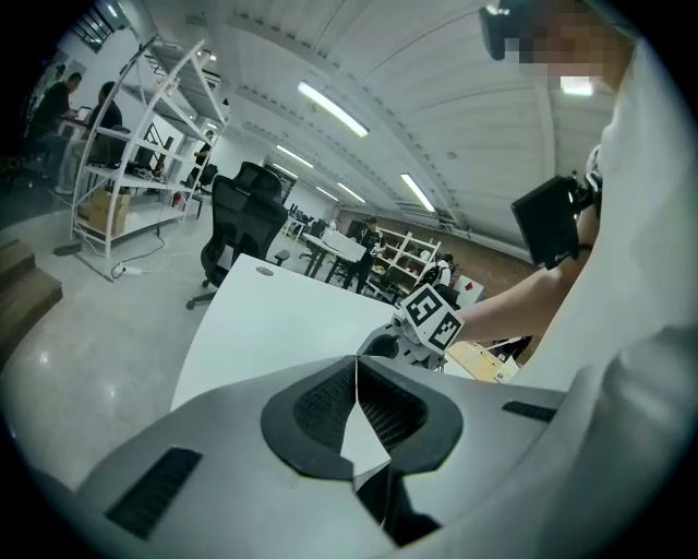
Operator: Has the point at x=423, y=257 got more than 2m of space between it and the camera?
Robot: yes
Operator: distance from camera to the point at x=312, y=325? Answer in m.
Robot: 0.4m or so.
Operator: Which of the point at x=289, y=129 and the point at x=351, y=332 is the camera farther from?
Robot: I think the point at x=289, y=129.
Operator: What's the depth to the point at x=376, y=294? Answer in m.
Robot: The point at x=376, y=294 sits about 4.5m away.
Operator: Is the point at x=489, y=235 nearer to the point the photo was taken from than the point at x=311, y=300?
Robot: no
